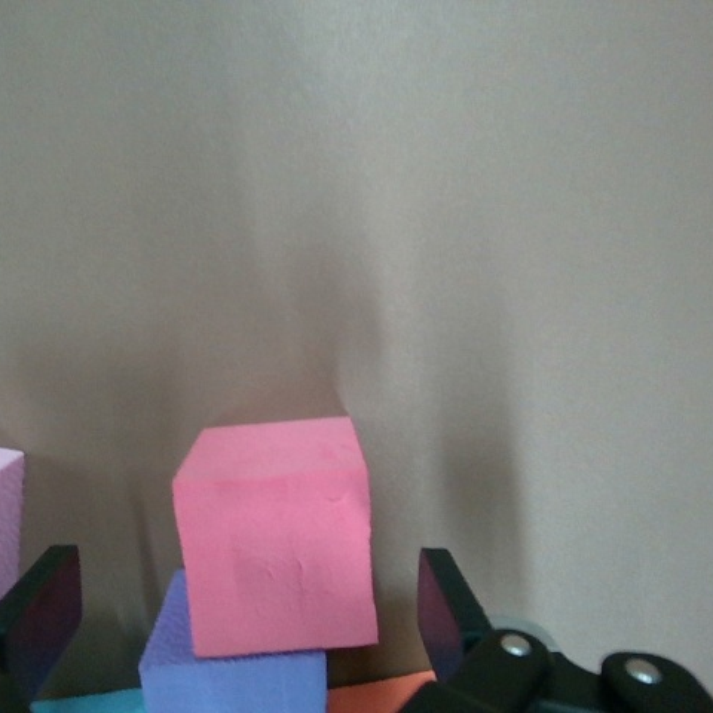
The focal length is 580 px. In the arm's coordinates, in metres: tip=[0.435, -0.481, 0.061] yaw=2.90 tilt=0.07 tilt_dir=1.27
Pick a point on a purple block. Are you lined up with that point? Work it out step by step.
Purple block: at (180, 682)
Going straight down, the gripper lands at: (252, 559)
Error right in the image ≈ -0.024 m
Error up in the image ≈ -0.041 m
Image right, in the arm's axes = (cos(yaw), sin(yaw)) = (cos(2.90), sin(2.90)) = (-0.971, 0.239)
Image up, in the arm's axes = (-sin(yaw), cos(yaw)) = (-0.239, -0.971)
Move = error right × image right + error up × image up = -0.024 × (-0.971, 0.239) + (-0.041) × (-0.239, -0.971) = (0.033, 0.034) m
Target = tip + move = (0.435, -0.481) + (0.033, 0.034) = (0.468, -0.447) m
Length of the move = √(0.033² + 0.034²) = 0.047 m
Lined up (within 0.02 m)? 0.047 ≥ 0.02, so no
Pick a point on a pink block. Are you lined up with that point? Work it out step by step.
Pink block: at (272, 496)
Going straight down, the gripper lands at: (252, 559)
Error right in the image ≈ 0.007 m
Error up in the image ≈ 0.019 m
Image right, in the arm's axes = (cos(yaw), sin(yaw)) = (cos(2.90), sin(2.90)) = (-0.971, 0.239)
Image up, in the arm's axes = (-sin(yaw), cos(yaw)) = (-0.239, -0.971)
Move = error right × image right + error up × image up = 0.007 × (-0.971, 0.239) + 0.019 × (-0.239, -0.971) = (-0.011, -0.017) m
Target = tip + move = (0.435, -0.481) + (-0.011, -0.017) = (0.424, -0.498) m
Length of the move = √((-0.011)² + (-0.017)²) = 0.02025 m
Lined up (within 0.02 m)? 0.02025 ≥ 0.02, so no
